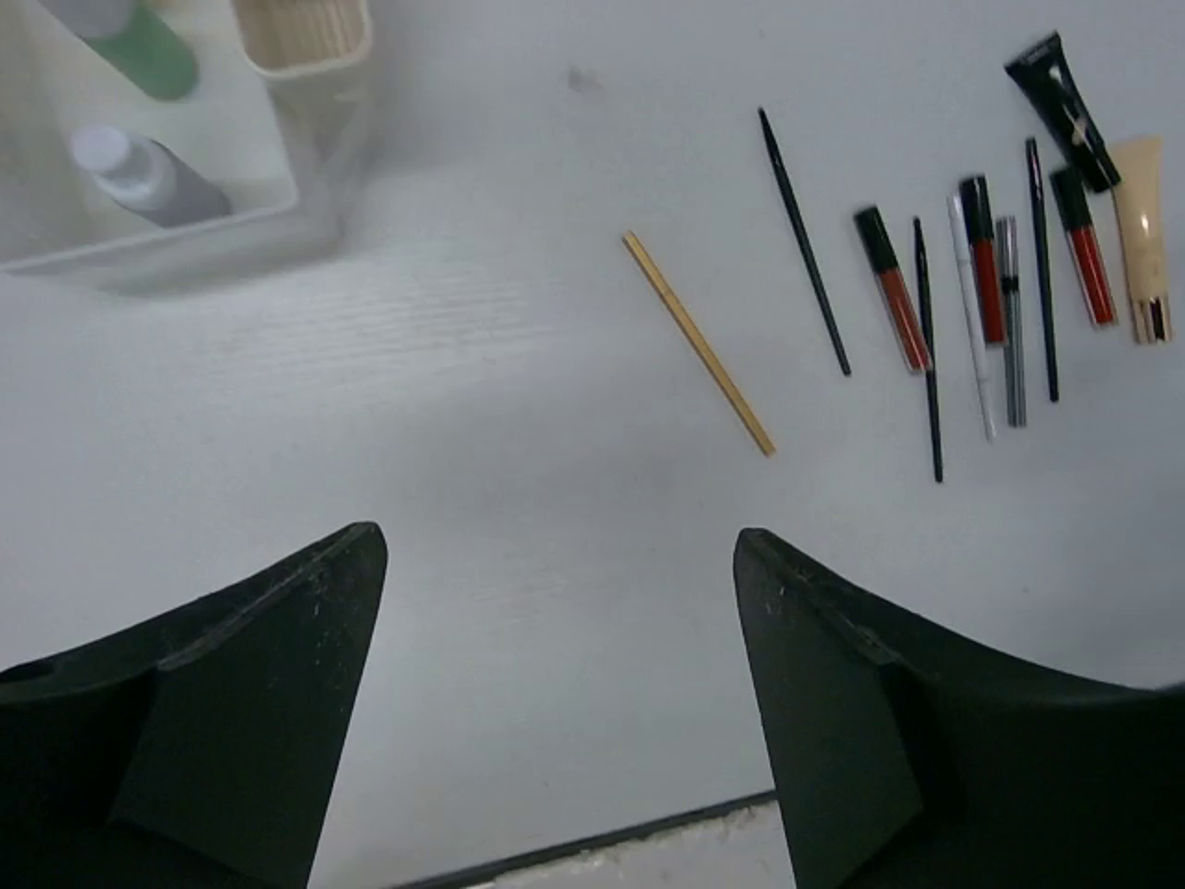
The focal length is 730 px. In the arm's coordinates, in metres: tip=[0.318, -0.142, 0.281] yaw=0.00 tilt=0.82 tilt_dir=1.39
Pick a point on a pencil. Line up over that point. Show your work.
Pencil: pixel (767, 130)
Going straight down, the gripper lands at: (487, 446)
Gap right in the picture ≈ 0.156 m
Gap up in the picture ≈ 0.178 m
Picture right, in the arm's axes = (cos(yaw), sin(yaw)) = (cos(0.00), sin(0.00)) = (1.000, 0.000)
Picture up, in the arm's axes = (-sin(yaw), cos(yaw)) = (0.000, 1.000)
Move = gap right × picture right + gap up × picture up = 0.156 × (1.000, 0.000) + 0.178 × (0.000, 1.000) = (0.156, 0.178) m
New position = tip + move = (0.318, -0.142) + (0.156, 0.178) = (0.474, 0.036) m
Distance to move = √(0.156² + 0.178²) = 0.237 m
Lined up before the move (within 0.02 m)? 0.237 ≥ 0.02, so no
